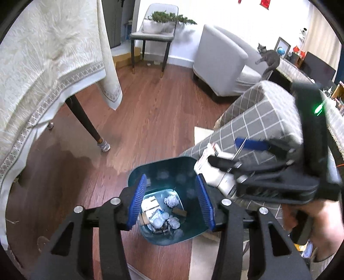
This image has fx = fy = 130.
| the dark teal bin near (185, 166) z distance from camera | 16.5 inches |
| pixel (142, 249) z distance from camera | 16.2 inches |
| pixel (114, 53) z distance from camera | 62.2 inches |
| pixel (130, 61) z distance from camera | 50.6 inches |
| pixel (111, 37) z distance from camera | 62.9 inches |
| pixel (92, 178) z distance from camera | 21.8 inches |
